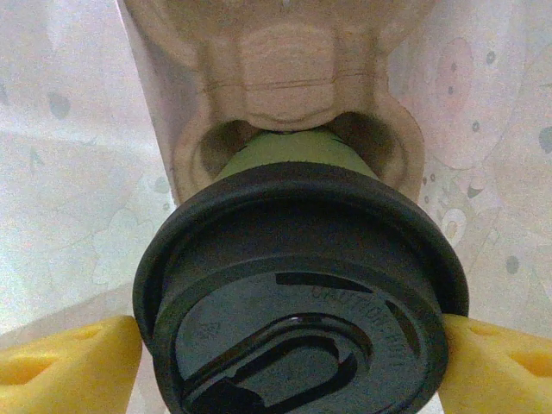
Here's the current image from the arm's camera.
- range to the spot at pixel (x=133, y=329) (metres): 0.092
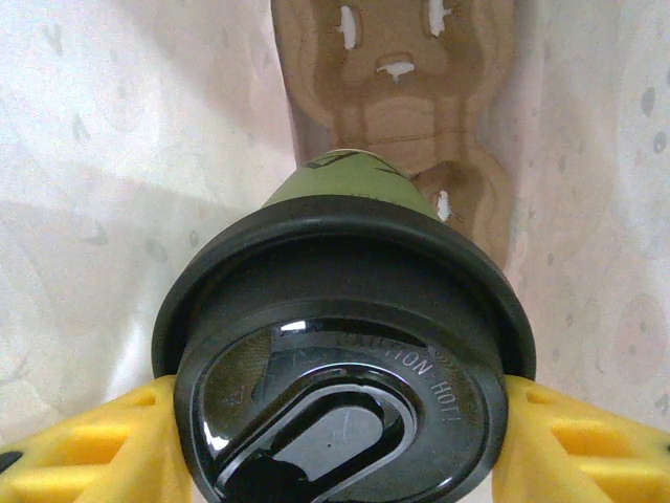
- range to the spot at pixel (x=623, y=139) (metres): 0.122
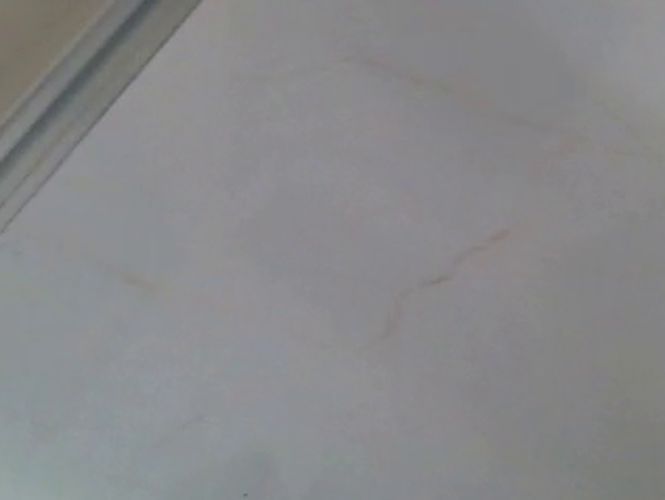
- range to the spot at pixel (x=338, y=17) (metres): 0.450
